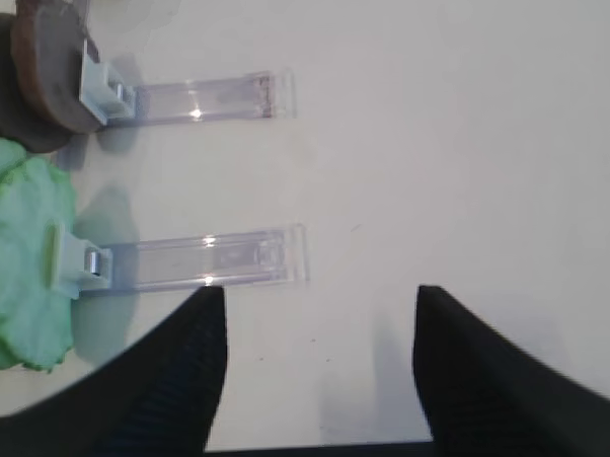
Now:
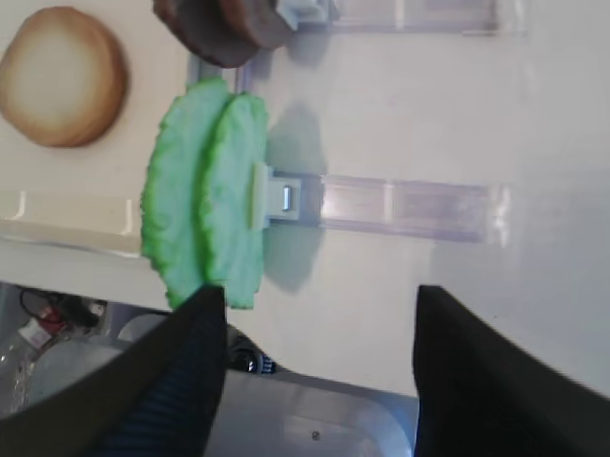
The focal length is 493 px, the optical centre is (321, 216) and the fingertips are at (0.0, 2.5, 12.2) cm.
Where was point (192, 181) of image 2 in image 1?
out of view
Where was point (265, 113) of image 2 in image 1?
[72, 188]
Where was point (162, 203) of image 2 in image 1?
out of view
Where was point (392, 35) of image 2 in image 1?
[192, 126]
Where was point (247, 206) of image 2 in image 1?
[45, 265]
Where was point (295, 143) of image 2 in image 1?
[107, 220]
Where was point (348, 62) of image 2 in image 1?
[155, 147]
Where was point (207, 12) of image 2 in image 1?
[11, 99]
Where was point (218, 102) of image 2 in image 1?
[11, 160]
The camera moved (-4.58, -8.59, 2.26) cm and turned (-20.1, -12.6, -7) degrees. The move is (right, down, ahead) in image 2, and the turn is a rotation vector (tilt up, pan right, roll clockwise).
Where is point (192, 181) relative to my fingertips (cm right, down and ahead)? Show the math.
Match in image 1: out of view, so can't triangulate
Depth ~ 22.0 cm
Right of the camera = (x - centre x) * depth / focal length = (192 - 321) * 22.0 / 493 = -5.8 cm
Down from the camera = (y - centre y) * depth / focal length = (181 - 216) * 22.0 / 493 = -1.6 cm
From the fingertips = (right, down, depth) - fingertips = (-5.8, -1.6, 22.0) - (0.0, 2.5, 12.2) = (-5.8, -4.1, 9.8) cm
Between the fingers? no
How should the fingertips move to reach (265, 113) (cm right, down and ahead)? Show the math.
Match in image 1: (72, 188)
Lens distortion: small
Without the rotation = (72, 188) rotated by (20.1, 12.6, 7) degrees = (197, -12)
Disparity in y = -12 - 113 = -125 px
Pixels from centre = -12 - 216 = -228 px
Depth = (focal length * move down - pixels from centre * move ahead) / disparity = (493 * (-8.59) - (-228) * 2.26) / (-125) = (-4234.87 - (-515.28)) / (-125) = -3719.59 / (-125) = 29.8 cm
Right of the camera = (x - centre x) * depth / focal length = (265 - 321) * 29.8 / 493 = -3.4 cm
Down from the camera = (y - centre y) * depth / focal length = (113 - 216) * 29.8 / 493 = -6.2 cm
From the fingertips = (right, down, depth) - fingertips = (-3.4, -6.2, 29.8) - (0.0, 2.5, 12.2) = (-3.4, -8.7, 17.6) cm
Between the fingers? no
